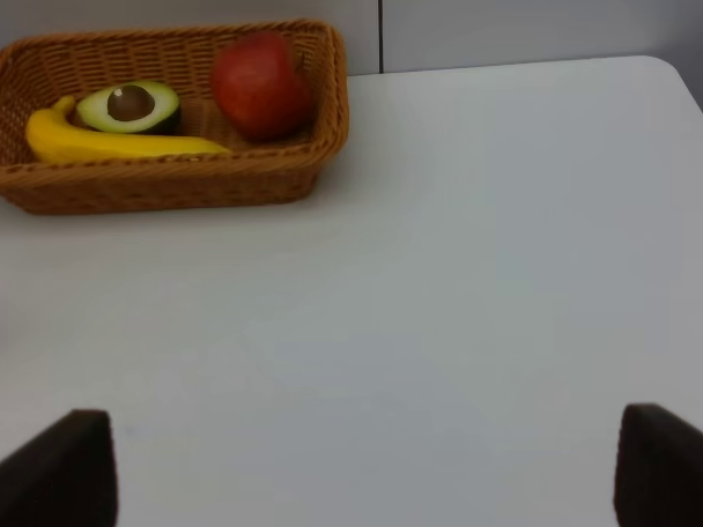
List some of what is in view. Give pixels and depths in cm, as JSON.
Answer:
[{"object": "tan basket", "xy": [153, 186], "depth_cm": 50.7}, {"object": "banana", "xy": [118, 143], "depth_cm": 53.0}, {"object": "apple", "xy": [261, 87], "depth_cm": 53.1}]

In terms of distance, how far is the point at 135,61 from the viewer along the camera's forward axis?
2.024 ft

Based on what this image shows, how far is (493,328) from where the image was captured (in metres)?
0.45

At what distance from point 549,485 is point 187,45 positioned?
46.2cm

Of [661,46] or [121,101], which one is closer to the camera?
[121,101]

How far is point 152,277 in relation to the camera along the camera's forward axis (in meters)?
0.50

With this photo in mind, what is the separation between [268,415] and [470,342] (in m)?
0.14

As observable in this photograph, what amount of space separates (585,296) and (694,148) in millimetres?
195

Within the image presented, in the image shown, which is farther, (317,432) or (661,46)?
(661,46)

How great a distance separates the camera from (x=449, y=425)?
0.41 m

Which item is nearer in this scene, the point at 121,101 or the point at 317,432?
the point at 317,432

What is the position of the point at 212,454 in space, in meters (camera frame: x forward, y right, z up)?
(0.399, -0.080, -0.109)

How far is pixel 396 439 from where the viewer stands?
1.314ft

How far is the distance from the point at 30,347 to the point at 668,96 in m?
0.55

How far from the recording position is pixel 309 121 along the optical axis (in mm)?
585

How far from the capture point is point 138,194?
517mm

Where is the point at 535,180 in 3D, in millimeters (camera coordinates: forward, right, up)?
(552, 145, 65)

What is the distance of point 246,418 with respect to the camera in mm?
414
